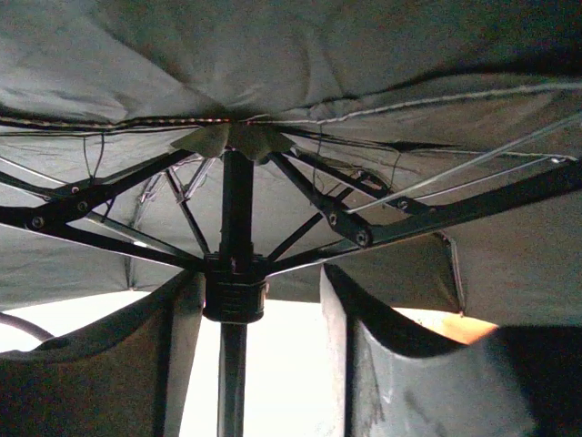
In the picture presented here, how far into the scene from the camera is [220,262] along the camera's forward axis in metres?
0.135

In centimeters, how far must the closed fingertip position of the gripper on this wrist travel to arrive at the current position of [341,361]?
6.4

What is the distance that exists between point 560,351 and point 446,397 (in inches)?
0.58

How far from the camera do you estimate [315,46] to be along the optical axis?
90mm

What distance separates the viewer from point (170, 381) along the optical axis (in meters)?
0.093

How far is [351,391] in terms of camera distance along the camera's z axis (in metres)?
0.079

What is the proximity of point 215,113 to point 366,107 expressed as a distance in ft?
0.148

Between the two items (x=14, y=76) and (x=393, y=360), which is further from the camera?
(x=14, y=76)

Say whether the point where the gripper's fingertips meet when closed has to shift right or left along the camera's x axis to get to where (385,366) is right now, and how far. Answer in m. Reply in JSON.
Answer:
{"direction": "right", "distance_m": 0.025}

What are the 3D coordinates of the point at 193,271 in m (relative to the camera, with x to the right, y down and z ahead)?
(-0.032, 0.017, 0.128)

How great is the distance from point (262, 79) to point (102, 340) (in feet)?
0.235

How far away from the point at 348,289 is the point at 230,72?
6.5 centimetres

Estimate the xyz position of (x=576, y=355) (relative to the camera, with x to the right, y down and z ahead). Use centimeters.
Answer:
(2.4, 1.1, 3.3)

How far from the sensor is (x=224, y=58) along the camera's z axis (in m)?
0.093

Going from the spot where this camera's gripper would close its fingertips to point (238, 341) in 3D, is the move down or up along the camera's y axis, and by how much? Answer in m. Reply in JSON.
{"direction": "down", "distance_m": 0.024}

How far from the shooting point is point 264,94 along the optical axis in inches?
4.31

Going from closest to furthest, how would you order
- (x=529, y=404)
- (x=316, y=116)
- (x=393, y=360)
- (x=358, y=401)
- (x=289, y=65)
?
(x=529, y=404), (x=393, y=360), (x=358, y=401), (x=289, y=65), (x=316, y=116)

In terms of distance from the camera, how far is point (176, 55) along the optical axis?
9.0cm

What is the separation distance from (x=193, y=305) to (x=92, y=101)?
6.5 cm

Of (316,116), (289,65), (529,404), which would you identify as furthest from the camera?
(316,116)

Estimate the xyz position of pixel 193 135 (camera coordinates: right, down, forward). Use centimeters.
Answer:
(-3.1, -2.7, 12.6)

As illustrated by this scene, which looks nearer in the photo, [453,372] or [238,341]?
[453,372]

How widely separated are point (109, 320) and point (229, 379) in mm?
61

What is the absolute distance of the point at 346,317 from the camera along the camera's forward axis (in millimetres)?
90

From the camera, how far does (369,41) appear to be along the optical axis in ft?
0.287

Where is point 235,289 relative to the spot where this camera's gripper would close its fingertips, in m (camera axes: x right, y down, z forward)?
(-0.008, 0.005, -0.015)
